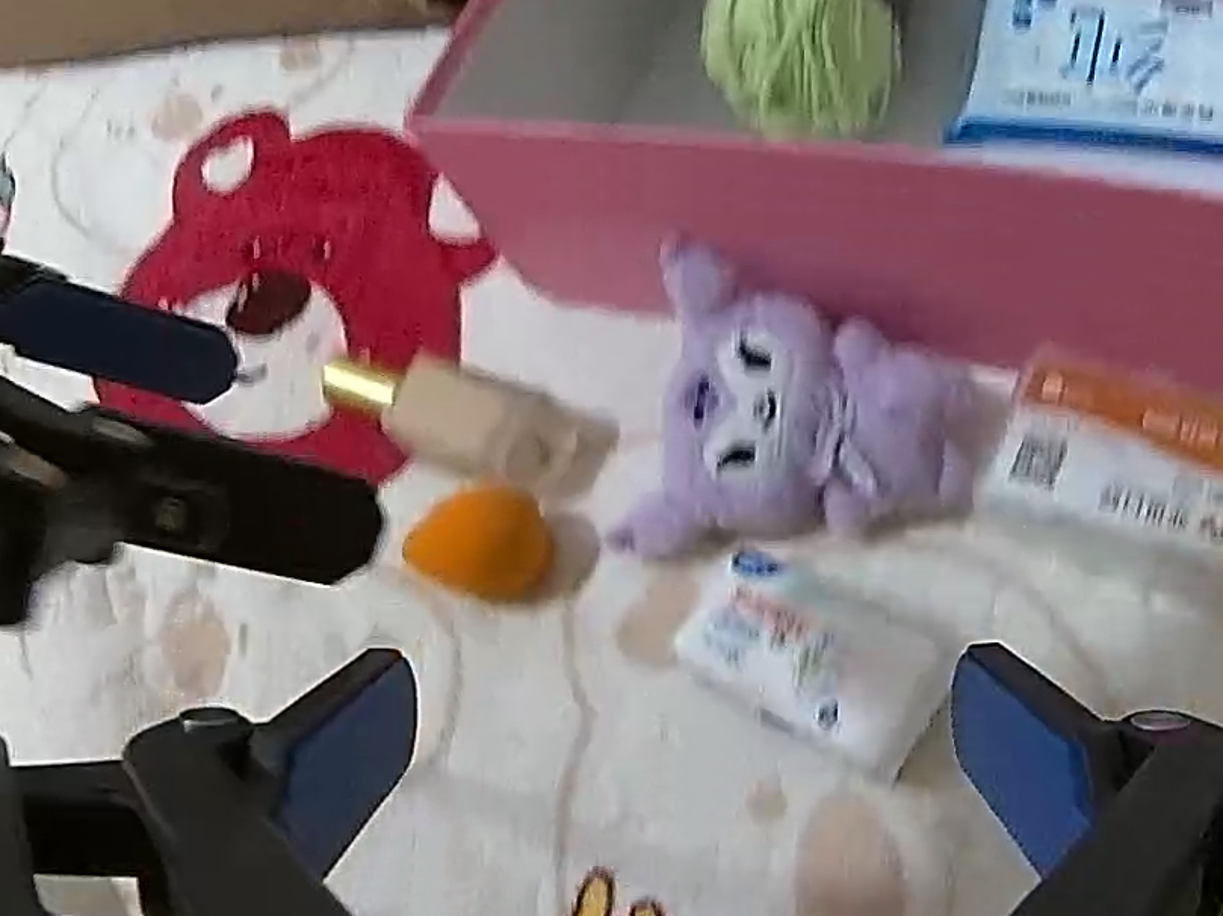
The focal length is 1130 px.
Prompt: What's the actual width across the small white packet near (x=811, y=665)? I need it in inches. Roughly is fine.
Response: 2 in

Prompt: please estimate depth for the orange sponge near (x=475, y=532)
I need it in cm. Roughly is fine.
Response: 39 cm

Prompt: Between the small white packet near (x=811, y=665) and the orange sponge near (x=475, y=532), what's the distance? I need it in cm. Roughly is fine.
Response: 13 cm

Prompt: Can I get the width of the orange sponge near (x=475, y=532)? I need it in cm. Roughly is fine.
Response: 5 cm

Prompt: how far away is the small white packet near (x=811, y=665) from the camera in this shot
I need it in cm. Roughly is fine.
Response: 34 cm

